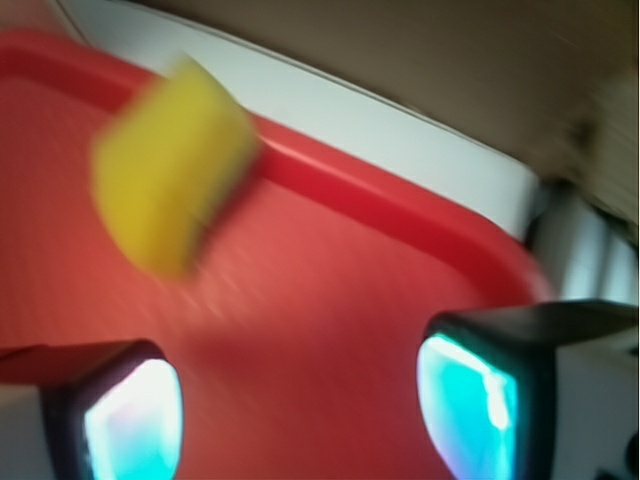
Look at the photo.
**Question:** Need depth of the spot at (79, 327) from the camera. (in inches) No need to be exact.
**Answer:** Around 5 inches.

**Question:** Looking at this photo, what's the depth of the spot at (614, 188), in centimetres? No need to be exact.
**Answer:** Roughly 12 centimetres from the viewpoint.

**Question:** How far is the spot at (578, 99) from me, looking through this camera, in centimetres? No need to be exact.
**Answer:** Depth: 11 centimetres.

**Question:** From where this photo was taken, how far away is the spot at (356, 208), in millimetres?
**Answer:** It's 123 millimetres away.

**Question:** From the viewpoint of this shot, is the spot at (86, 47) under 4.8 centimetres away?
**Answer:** Nope.

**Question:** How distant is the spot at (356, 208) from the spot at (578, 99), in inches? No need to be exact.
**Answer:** Around 3 inches.

